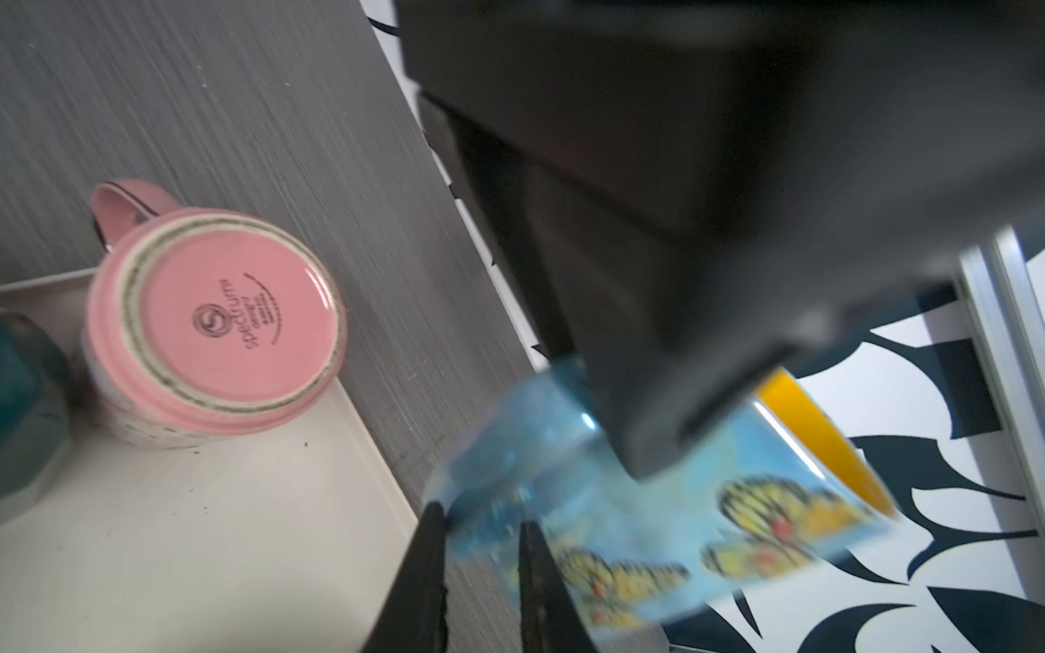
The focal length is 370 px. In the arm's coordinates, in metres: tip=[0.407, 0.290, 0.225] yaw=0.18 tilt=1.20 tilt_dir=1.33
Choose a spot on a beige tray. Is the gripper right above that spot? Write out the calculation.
Beige tray: pixel (237, 545)
Where the gripper would land: (241, 558)
Error right in the picture ≈ -0.004 m
Error up in the picture ≈ 0.006 m
Picture right, in the arm's axes = (cos(yaw), sin(yaw)) = (cos(0.18), sin(0.18)) = (0.984, 0.179)
Picture up, in the arm's axes = (-sin(yaw), cos(yaw)) = (-0.179, 0.984)
Move = error right × picture right + error up × picture up = -0.004 × (0.984, 0.179) + 0.006 × (-0.179, 0.984) = (-0.005, 0.005) m
Goal = tip + move = (0.407, 0.290) + (-0.005, 0.005) = (0.402, 0.295) m
Distance to move = √((-0.005)² + 0.005²) = 0.007 m
Lined up (within 0.02 m)? 0.007 < 0.02, so yes
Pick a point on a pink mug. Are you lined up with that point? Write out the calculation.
Pink mug: pixel (215, 332)
Where the gripper would land: (241, 558)
Error right in the picture ≈ -0.064 m
Error up in the picture ≈ 0.067 m
Picture right, in the arm's axes = (cos(yaw), sin(yaw)) = (cos(0.18), sin(0.18)) = (0.984, 0.179)
Picture up, in the arm's axes = (-sin(yaw), cos(yaw)) = (-0.179, 0.984)
Move = error right × picture right + error up × picture up = -0.064 × (0.984, 0.179) + 0.067 × (-0.179, 0.984) = (-0.075, 0.054) m
Goal = tip + move = (0.407, 0.290) + (-0.075, 0.054) = (0.332, 0.344) m
Distance to move = √((-0.075)² + 0.054²) = 0.092 m
Lined up (within 0.02 m)? 0.092 ≥ 0.02, so no
